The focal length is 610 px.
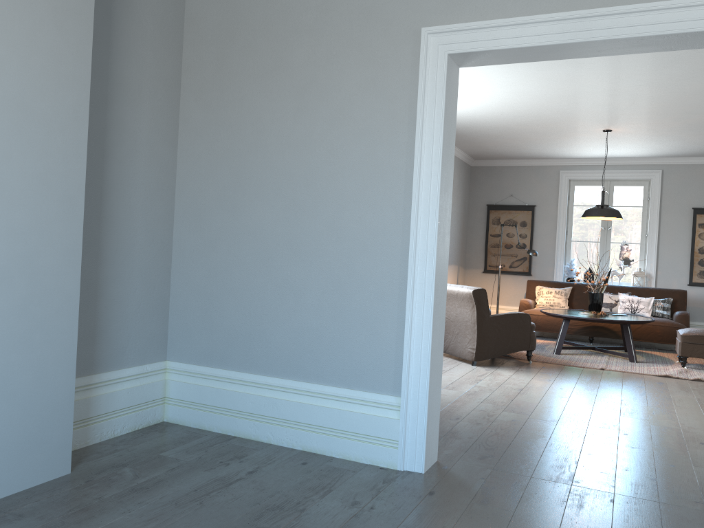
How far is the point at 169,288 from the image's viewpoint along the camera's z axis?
3.70 m

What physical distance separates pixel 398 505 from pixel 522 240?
7.80 metres

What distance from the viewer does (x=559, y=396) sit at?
4958 mm

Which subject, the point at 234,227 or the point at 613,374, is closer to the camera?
the point at 234,227

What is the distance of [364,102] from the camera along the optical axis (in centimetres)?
319

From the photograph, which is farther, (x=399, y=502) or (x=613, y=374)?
(x=613, y=374)

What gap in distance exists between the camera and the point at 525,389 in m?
5.15

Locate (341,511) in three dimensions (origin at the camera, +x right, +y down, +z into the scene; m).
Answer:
(-0.04, 1.04, 2.52)

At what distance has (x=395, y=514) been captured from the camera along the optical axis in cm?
251

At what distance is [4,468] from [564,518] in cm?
232

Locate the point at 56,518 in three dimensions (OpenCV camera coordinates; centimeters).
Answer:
(-112, 98, 231)

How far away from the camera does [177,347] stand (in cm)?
368

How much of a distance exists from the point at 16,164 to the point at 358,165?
158 centimetres

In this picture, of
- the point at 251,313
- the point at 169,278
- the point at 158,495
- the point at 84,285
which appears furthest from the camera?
the point at 169,278

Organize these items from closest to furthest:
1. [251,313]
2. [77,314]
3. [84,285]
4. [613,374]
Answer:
[77,314] → [84,285] → [251,313] → [613,374]

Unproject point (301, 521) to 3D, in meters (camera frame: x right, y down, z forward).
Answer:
(-0.20, 1.03, 2.40)

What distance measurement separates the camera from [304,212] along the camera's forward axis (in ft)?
10.9

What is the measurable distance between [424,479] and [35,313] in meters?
1.90

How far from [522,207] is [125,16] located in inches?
303

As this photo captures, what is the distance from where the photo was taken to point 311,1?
3.32 meters

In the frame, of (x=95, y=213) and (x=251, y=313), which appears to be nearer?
(x=95, y=213)

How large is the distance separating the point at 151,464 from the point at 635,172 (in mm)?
8471

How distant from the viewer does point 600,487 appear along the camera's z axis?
9.69ft
